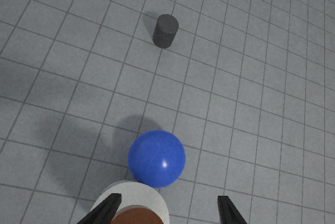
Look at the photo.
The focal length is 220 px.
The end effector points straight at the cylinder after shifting 21 mm left and 97 mm up.
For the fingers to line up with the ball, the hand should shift 20 mm left.
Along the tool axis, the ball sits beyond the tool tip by 86 mm.
